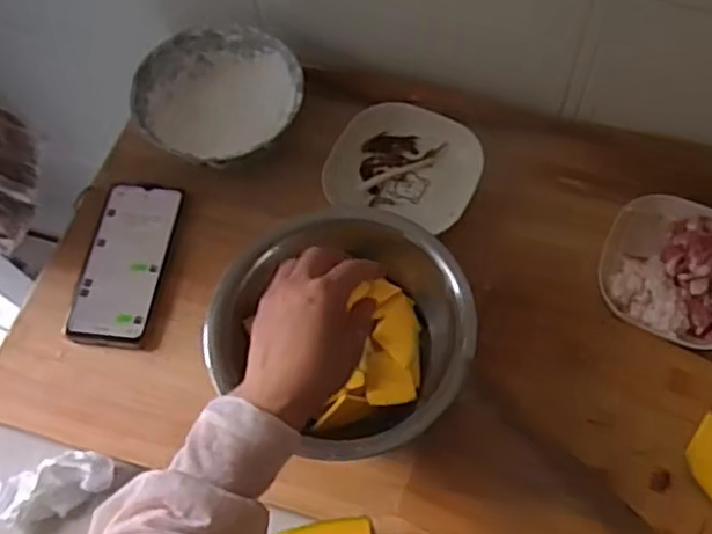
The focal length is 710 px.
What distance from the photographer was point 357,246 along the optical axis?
2.168ft

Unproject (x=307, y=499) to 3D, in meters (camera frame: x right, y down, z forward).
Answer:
(-0.038, 0.186, 0.570)

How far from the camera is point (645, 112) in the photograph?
1.212 metres

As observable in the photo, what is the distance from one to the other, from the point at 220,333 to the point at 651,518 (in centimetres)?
37.5

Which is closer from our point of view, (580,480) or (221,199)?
(580,480)

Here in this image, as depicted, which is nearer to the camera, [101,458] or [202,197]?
[101,458]

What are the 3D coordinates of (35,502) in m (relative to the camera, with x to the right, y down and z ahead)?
(-0.258, 0.192, 0.605)

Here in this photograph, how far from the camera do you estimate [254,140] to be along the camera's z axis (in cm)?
69.2

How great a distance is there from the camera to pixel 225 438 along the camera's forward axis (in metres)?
0.414

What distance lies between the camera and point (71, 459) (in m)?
0.601

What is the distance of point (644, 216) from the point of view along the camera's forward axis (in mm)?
655

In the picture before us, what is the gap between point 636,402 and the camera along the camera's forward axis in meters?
0.595

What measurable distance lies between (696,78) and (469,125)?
2.093 feet

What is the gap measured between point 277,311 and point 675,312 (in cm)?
36.1

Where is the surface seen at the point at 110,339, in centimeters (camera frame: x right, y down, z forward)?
(-21.6, 6.6, 65.9)

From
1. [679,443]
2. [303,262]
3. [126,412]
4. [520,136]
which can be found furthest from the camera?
[520,136]

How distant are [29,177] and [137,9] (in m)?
0.269

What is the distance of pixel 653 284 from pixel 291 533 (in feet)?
1.237

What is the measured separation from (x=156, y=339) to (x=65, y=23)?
0.423 meters

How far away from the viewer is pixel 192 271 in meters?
0.691

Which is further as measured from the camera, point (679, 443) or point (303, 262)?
point (679, 443)

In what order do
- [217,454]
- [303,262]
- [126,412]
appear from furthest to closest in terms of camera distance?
[126,412] > [303,262] > [217,454]

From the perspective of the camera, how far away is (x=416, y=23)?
3.857 feet
